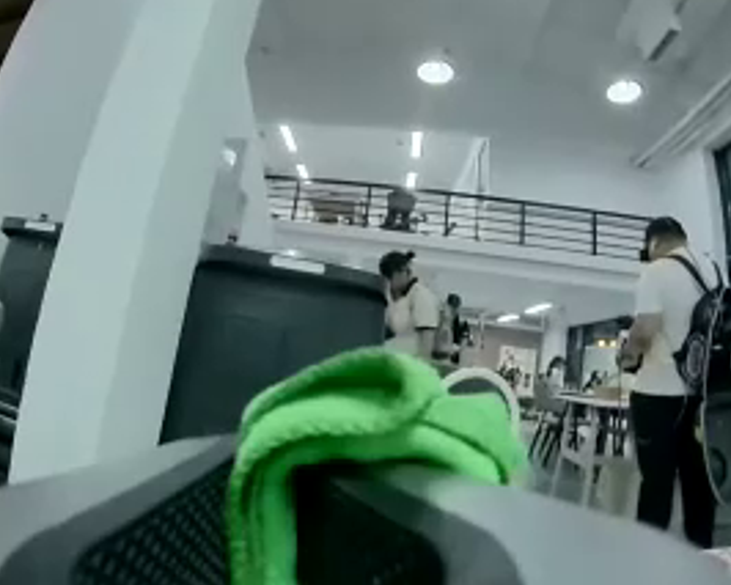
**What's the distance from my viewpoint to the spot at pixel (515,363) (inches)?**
About 255.1 inches.

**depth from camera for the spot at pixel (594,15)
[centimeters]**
Roughly 405.9 centimeters.

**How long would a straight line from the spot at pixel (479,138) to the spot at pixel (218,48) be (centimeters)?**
627.7 centimeters or so.

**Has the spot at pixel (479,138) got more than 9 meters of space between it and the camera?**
Nope.

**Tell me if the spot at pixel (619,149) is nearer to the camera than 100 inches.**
Nope.

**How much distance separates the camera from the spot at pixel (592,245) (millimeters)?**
Somewhere near 5795 millimeters.

